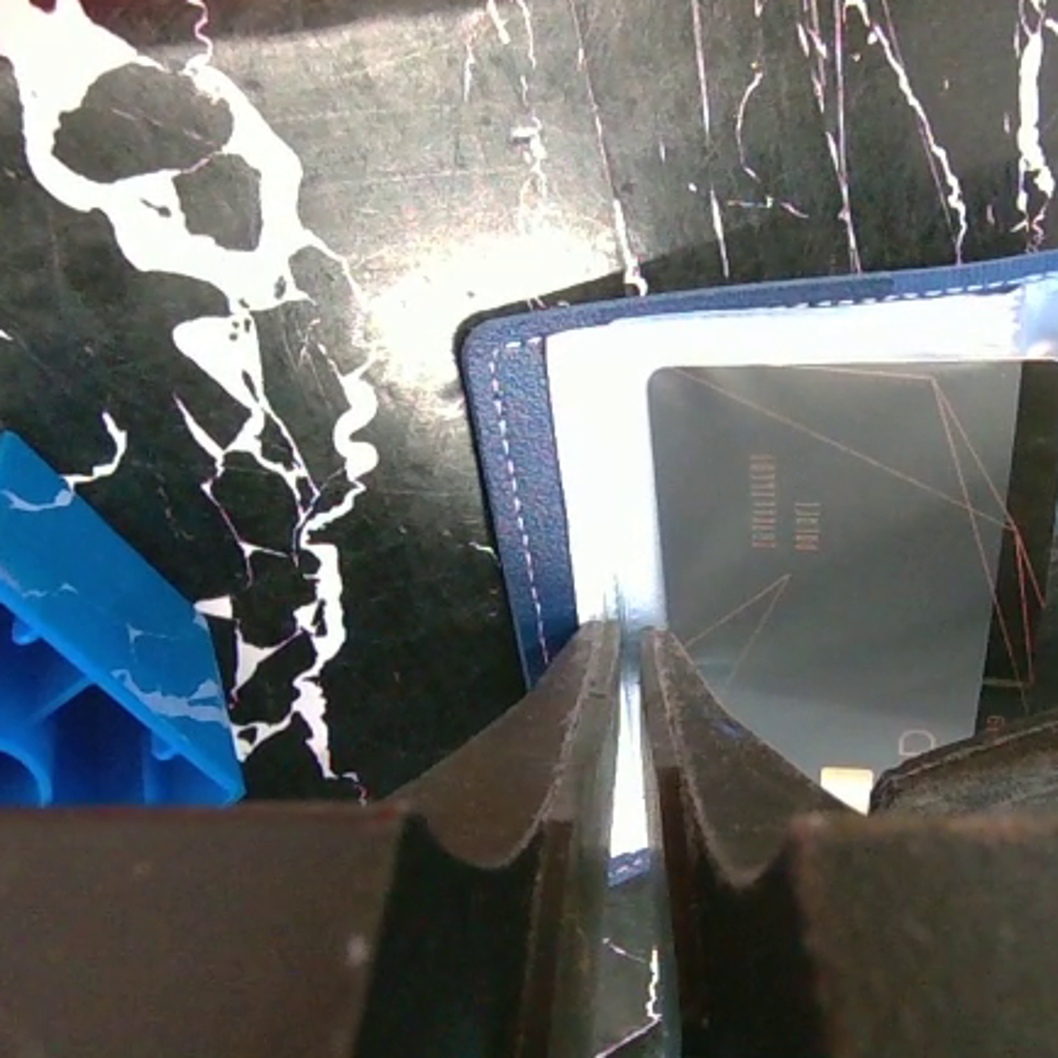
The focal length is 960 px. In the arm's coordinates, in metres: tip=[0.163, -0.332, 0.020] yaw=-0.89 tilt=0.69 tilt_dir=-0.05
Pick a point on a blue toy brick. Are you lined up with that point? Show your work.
Blue toy brick: at (81, 658)
Where the gripper would land if it went straight down: (624, 650)
Error right in the image ≈ -0.069 m
Error up in the image ≈ 0.034 m
Image right, in the arm's axes = (cos(yaw), sin(yaw)) = (cos(-0.89), sin(-0.89)) = (0.629, -0.777)
Image up, in the arm's axes = (-sin(yaw), cos(yaw)) = (0.777, 0.629)
Move = error right · image right + error up · image up = -0.069 · (0.629, -0.777) + 0.034 · (0.777, 0.629) = (-0.017, 0.075) m
Target = tip + move = (0.163, -0.332) + (-0.017, 0.075) = (0.146, -0.257) m
Length of the move = √((-0.017)² + 0.075²) = 0.077 m
Lined up (within 0.02 m)? 0.077 ≥ 0.02, so no
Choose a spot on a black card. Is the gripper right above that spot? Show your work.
Black card: at (858, 514)
Where the gripper would land if it went straight down: (624, 650)
Error right in the image ≈ 0.029 m
Error up in the image ≈ 0.023 m
Image right, in the arm's axes = (cos(yaw), sin(yaw)) = (cos(-0.89), sin(-0.89)) = (0.629, -0.777)
Image up, in the arm's axes = (-sin(yaw), cos(yaw)) = (0.777, 0.629)
Move = error right · image right + error up · image up = 0.029 · (0.629, -0.777) + 0.023 · (0.777, 0.629) = (0.036, -0.008) m
Target = tip + move = (0.163, -0.332) + (0.036, -0.008) = (0.199, -0.340) m
Length of the move = √(0.036² + (-0.008)²) = 0.037 m
Lined up (within 0.02 m)? 0.037 ≥ 0.02, so no
